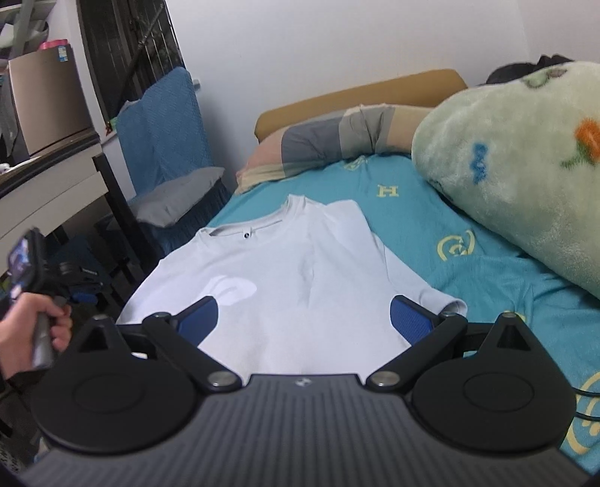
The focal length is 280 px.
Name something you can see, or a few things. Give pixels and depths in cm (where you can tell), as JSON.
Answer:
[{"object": "striped pillow", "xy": [337, 142], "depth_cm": 65.0}, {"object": "grey cushion", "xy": [176, 195], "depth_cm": 91.4}, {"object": "white desk", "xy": [48, 187]}, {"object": "teal bed sheet", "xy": [469, 269], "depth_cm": 25.8}, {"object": "white T-shirt", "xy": [300, 269], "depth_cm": 32.3}, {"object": "green plush blanket", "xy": [524, 169], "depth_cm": 20.9}]

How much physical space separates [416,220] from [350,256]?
0.12 m

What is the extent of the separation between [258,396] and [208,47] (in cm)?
138.0

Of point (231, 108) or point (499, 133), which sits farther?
point (231, 108)

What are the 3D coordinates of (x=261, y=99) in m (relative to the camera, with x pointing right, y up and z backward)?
(-0.186, 0.578, -1.077)

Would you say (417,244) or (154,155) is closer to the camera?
(417,244)

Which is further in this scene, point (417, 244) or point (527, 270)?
point (417, 244)

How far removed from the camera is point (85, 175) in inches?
24.62

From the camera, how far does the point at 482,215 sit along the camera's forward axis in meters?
0.29

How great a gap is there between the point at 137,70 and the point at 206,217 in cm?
114.2

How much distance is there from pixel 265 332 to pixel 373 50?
39.48 inches

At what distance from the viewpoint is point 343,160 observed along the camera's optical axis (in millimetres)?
671

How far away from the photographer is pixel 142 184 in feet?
4.52

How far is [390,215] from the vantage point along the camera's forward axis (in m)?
0.40

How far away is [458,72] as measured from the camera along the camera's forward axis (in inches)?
30.11

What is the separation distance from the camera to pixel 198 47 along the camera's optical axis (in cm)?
101.8

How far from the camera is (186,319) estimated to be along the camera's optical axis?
9.1 centimetres

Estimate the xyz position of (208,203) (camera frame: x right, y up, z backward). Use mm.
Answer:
(-378, 124, -1034)
